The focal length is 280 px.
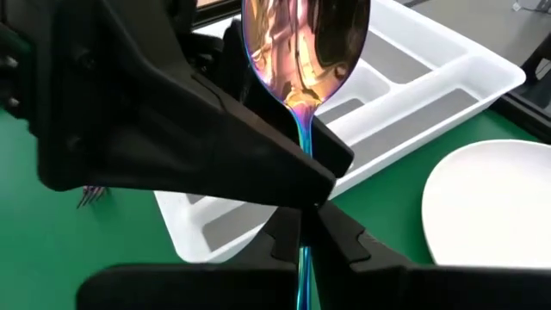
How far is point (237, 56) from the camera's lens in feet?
0.38

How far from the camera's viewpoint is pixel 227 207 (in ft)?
0.88

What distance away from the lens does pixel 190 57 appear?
129mm

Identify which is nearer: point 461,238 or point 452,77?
point 461,238

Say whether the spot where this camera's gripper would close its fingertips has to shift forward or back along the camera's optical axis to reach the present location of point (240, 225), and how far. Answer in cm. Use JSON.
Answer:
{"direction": "forward", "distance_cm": 15.1}

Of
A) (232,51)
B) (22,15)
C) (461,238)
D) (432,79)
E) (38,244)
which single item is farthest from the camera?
(432,79)

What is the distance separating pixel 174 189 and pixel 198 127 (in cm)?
2.2

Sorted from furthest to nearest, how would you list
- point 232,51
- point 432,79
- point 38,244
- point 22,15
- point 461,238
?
point 432,79 → point 38,244 → point 461,238 → point 232,51 → point 22,15

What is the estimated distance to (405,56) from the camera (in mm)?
385

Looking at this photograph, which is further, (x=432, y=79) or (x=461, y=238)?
(x=432, y=79)

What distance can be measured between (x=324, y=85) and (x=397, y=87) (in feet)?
0.76

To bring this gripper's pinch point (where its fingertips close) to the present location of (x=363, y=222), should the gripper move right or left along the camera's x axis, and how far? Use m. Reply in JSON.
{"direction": "right", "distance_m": 0.070}

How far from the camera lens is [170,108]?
77mm

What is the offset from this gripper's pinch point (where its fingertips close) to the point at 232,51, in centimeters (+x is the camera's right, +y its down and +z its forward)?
(-2.9, -6.3, 0.9)

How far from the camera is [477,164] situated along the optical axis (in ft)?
0.86

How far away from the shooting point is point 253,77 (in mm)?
114

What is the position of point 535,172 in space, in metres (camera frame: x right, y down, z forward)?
(0.240, 0.015, 0.256)

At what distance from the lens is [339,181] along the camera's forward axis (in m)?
0.25

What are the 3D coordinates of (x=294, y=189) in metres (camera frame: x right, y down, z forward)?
(0.005, 0.009, 0.078)

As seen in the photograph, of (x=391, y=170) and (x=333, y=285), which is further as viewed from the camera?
(x=391, y=170)

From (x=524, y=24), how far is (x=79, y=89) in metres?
2.63

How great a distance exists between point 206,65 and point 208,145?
0.217 feet

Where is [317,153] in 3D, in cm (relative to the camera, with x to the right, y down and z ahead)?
(1.6, -0.1, 10.7)

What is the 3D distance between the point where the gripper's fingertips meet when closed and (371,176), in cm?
19.5

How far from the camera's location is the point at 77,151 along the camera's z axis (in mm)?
79

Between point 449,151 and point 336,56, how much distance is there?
0.26m

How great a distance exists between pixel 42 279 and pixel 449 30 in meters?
0.51
